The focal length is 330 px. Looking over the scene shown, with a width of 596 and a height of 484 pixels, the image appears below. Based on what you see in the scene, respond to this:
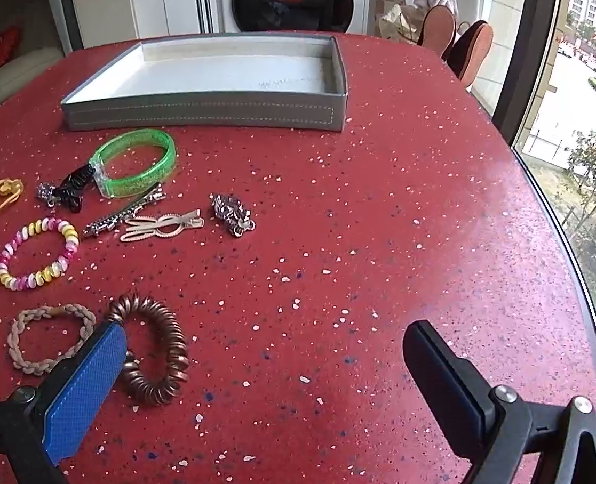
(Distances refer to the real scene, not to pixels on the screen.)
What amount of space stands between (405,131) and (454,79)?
0.712ft

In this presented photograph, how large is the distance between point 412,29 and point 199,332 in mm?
1135

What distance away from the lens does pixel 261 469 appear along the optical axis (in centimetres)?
11.6

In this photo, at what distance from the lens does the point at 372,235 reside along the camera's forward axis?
8.00 inches

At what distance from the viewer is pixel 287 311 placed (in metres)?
0.168

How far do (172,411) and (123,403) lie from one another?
2.5 centimetres

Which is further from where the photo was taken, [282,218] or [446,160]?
[446,160]

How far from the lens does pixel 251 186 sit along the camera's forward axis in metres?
0.228

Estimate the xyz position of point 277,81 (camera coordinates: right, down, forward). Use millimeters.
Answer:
(-20, -181, 339)

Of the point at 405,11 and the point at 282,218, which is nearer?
the point at 282,218

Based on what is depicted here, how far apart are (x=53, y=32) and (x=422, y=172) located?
158.8cm

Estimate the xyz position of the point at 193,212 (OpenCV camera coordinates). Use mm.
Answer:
(-67, -19, 202)

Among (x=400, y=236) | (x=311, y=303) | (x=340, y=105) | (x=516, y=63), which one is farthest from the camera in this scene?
(x=516, y=63)

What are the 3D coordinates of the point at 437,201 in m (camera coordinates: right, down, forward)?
(0.104, -0.029, 0.227)

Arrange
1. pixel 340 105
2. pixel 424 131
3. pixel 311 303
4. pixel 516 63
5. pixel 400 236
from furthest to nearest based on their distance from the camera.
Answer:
1. pixel 516 63
2. pixel 424 131
3. pixel 340 105
4. pixel 400 236
5. pixel 311 303

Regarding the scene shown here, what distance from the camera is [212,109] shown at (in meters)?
0.264

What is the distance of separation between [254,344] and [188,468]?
6.9 cm

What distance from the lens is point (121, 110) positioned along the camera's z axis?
0.852 ft

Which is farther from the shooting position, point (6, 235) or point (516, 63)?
point (516, 63)

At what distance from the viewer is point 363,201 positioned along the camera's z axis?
0.222 metres

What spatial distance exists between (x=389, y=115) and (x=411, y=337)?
26.2 centimetres

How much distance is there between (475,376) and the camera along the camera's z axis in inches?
3.00

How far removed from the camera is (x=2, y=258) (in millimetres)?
165
